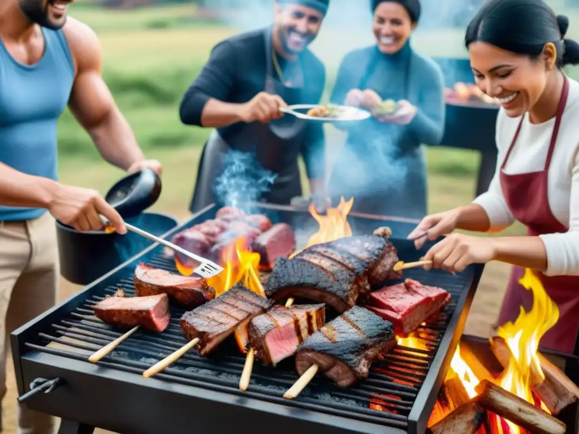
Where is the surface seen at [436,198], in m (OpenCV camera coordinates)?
(2.88, -0.36, 10.72)

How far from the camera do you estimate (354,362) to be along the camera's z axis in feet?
7.29

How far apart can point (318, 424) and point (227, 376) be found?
1.62 ft

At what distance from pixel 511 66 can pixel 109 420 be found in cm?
251

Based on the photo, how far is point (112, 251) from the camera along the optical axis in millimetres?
3648

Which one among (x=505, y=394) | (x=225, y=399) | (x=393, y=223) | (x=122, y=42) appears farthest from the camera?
(x=122, y=42)

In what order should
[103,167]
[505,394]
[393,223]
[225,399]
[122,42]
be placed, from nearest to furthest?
[225,399]
[505,394]
[393,223]
[103,167]
[122,42]

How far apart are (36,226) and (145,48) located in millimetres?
16966

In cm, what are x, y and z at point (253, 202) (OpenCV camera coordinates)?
(-28, -11, 432)

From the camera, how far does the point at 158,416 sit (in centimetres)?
224

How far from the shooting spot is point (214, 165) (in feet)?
16.5

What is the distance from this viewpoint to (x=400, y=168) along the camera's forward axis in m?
5.09

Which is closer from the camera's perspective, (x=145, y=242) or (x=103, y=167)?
(x=145, y=242)

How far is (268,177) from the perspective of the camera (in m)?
5.01

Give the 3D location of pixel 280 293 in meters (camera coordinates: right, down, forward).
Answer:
(-0.05, 0.40, 2.86)

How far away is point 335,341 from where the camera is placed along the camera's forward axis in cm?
230

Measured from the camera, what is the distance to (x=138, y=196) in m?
3.36

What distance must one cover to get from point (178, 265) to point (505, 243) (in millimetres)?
1875

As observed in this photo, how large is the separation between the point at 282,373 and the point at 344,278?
637 millimetres

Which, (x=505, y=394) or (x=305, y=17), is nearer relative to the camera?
(x=505, y=394)

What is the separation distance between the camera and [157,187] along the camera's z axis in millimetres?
3473

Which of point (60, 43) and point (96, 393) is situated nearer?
point (96, 393)

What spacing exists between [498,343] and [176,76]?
1711 centimetres
